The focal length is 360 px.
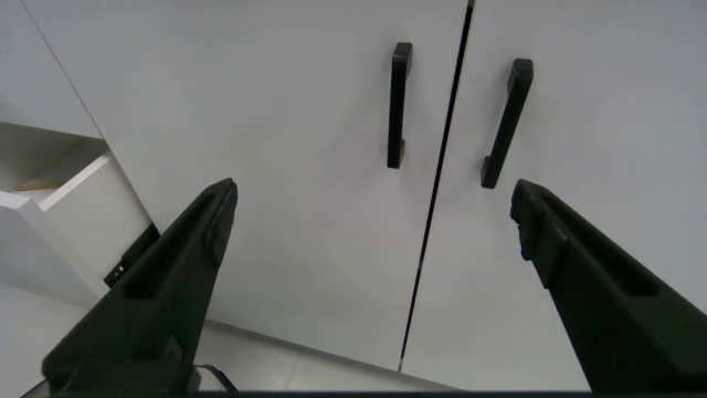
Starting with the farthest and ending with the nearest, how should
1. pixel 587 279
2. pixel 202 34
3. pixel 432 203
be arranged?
pixel 432 203
pixel 202 34
pixel 587 279

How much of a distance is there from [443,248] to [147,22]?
1.162 feet

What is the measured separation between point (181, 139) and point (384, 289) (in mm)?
309

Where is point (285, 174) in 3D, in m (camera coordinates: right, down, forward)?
(-0.069, -0.023, 0.386)

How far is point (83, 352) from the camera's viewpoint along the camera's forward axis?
0.065 metres

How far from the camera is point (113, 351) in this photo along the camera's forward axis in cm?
6.5

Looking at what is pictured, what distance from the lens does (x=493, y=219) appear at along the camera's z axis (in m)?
0.352

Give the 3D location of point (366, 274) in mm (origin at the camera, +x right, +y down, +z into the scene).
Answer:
(20, 103, 475)

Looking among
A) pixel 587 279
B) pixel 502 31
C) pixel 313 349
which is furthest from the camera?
pixel 313 349

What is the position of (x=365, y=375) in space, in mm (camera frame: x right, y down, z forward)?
(27, 342, 688)

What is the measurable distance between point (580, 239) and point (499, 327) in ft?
1.410

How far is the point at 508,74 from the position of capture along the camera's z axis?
0.836 feet

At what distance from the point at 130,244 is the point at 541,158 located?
1.820 feet

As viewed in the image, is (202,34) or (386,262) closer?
(202,34)

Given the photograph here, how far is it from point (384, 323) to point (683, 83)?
1.456 ft

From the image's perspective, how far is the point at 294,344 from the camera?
2.399ft

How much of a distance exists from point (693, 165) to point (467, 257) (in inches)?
7.98

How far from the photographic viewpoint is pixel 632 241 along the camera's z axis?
1.066 ft

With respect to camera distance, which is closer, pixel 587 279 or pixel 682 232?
pixel 587 279

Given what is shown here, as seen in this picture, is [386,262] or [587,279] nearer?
[587,279]

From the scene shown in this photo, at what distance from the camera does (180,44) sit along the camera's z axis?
12.26 inches

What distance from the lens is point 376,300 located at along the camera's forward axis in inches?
20.09

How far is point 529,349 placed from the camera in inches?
19.25
